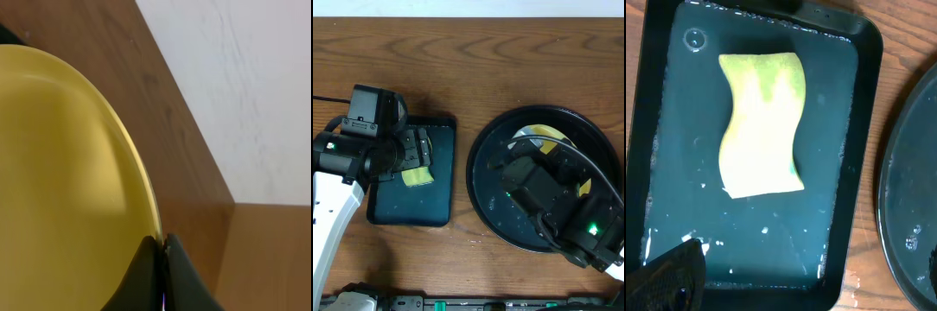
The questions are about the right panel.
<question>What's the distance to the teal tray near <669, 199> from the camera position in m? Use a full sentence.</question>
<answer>The teal tray near <669, 199> lies at roughly 0.247 meters from the camera.</answer>
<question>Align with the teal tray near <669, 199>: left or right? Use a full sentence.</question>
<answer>To grasp the teal tray near <669, 199>, the jaws have to slide left.</answer>
